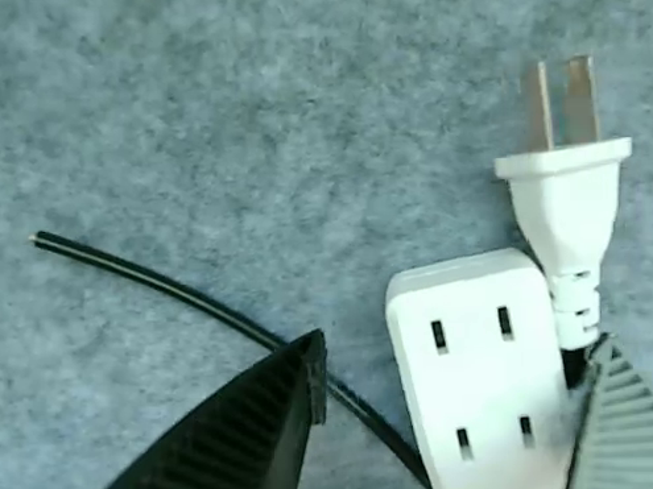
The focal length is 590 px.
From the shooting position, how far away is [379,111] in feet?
0.395

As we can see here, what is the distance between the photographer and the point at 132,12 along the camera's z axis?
0.395 feet

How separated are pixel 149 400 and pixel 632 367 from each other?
0.103 meters

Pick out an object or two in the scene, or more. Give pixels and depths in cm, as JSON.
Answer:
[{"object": "white two-prong plug", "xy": [566, 198], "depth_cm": 10.8}]

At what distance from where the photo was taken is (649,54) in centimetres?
11.4

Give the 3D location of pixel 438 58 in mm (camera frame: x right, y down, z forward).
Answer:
(22, -36, 117)

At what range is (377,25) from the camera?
0.117 metres

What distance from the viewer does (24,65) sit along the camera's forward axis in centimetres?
12.4

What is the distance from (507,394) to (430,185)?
4.5 cm

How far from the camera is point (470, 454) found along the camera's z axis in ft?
0.391

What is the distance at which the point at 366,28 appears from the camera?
11.7cm

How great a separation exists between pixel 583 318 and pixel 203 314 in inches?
3.15

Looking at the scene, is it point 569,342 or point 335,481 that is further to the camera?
point 335,481

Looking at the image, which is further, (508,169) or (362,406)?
(362,406)

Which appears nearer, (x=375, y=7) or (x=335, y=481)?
(x=375, y=7)

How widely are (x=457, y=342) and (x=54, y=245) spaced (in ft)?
0.283

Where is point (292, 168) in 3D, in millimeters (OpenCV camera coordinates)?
(-7, -16, 124)

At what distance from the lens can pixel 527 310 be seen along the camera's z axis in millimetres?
112
